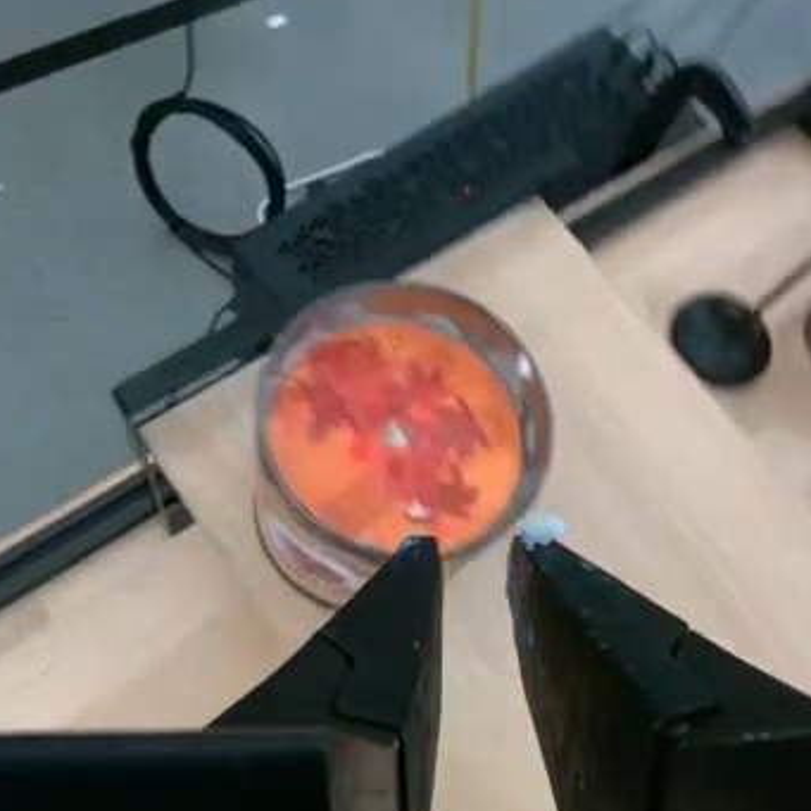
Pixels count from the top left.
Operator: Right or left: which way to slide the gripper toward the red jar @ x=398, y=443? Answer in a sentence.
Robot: In this image, the red jar @ x=398, y=443 sits on the gripper's left.
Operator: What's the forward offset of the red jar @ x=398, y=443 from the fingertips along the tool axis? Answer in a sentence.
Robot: Measured along the approach axis, the fingertips are short of the red jar @ x=398, y=443 by 7.9 centimeters.
